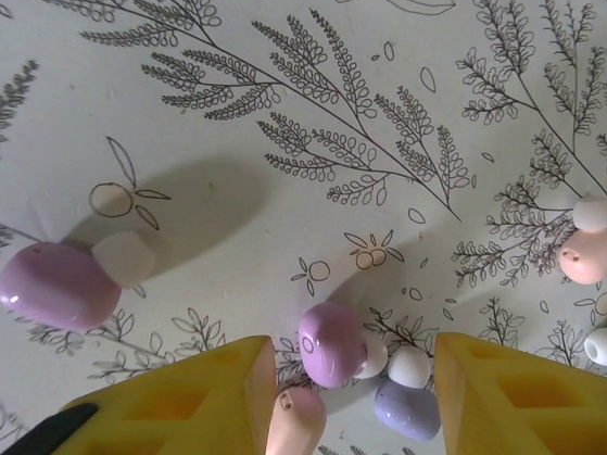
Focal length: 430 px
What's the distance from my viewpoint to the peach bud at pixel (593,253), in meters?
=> Around 0.13 m.
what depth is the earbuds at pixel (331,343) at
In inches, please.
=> I'd estimate 4 in.
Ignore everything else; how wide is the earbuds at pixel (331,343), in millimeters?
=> Around 18 mm across.
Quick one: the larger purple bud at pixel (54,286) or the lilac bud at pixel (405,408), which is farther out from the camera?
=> Farther: the lilac bud
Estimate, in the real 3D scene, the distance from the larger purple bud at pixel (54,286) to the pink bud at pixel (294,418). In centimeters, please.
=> Approximately 6 cm.
